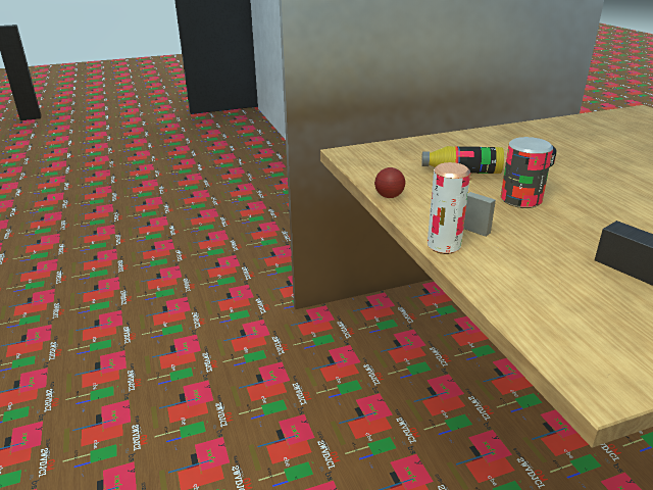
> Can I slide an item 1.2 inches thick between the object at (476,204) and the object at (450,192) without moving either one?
Yes.
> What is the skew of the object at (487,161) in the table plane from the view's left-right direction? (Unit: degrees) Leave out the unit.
5
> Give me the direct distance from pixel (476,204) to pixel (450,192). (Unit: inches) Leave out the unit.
4.3
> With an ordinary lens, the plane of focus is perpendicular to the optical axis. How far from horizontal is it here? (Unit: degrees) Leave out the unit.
60
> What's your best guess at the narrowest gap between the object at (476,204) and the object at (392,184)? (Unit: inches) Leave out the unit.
5.4
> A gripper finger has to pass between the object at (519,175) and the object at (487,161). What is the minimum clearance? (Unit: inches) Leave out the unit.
2.6
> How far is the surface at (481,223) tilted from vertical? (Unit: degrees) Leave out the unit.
0
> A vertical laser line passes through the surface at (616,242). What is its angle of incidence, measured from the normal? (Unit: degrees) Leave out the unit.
90
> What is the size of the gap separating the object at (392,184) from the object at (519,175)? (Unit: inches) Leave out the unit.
6.9
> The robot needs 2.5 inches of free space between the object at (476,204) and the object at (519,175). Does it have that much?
Yes.
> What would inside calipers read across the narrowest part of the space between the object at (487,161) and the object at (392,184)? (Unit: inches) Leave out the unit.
4.1
